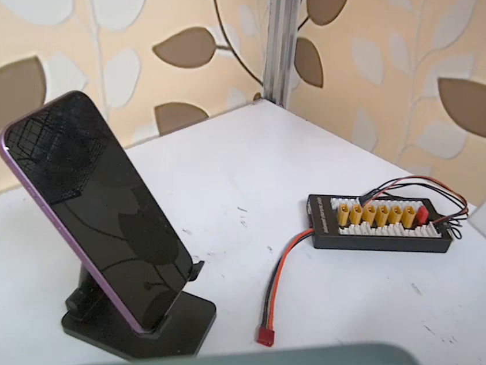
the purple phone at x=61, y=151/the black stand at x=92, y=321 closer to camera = the purple phone
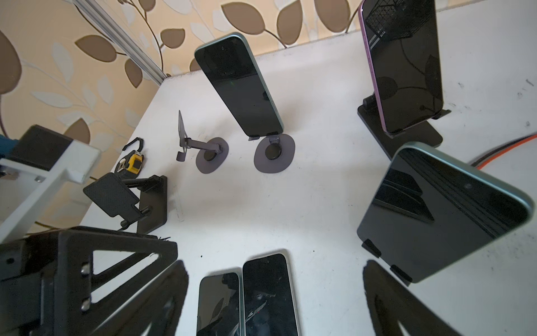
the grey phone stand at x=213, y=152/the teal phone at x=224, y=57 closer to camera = the teal phone
